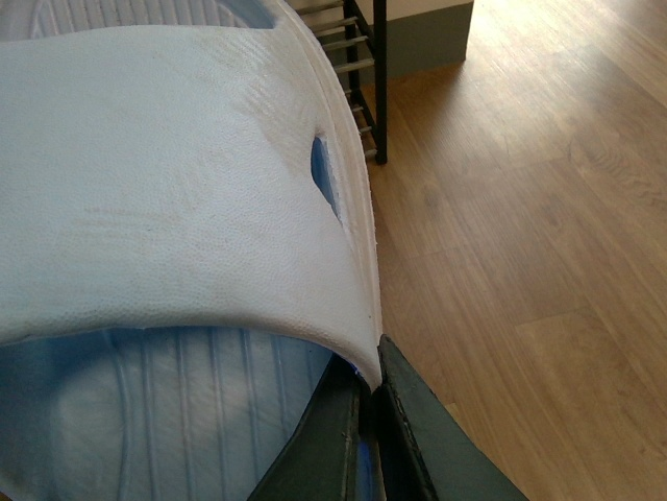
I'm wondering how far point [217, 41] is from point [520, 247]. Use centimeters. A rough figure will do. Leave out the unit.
65

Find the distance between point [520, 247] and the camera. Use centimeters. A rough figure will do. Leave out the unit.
66

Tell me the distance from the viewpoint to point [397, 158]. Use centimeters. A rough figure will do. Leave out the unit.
80

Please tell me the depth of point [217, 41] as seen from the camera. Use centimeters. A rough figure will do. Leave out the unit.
9

